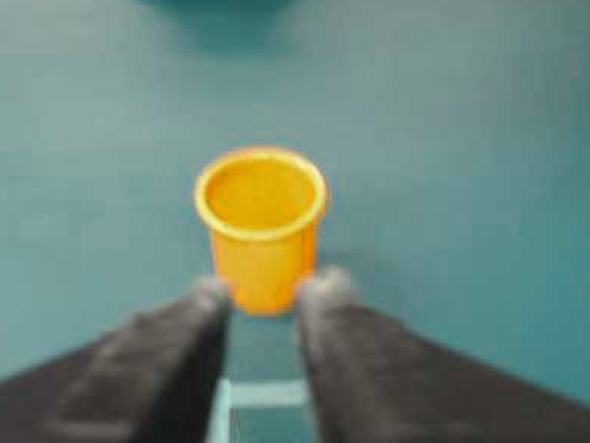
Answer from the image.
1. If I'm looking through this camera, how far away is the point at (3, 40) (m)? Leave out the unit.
0.64
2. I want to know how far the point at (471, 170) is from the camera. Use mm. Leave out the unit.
549
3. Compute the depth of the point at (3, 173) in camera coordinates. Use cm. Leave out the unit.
55
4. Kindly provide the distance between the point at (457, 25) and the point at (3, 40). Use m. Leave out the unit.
0.29
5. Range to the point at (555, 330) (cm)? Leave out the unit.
47
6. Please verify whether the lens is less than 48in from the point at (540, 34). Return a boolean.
True
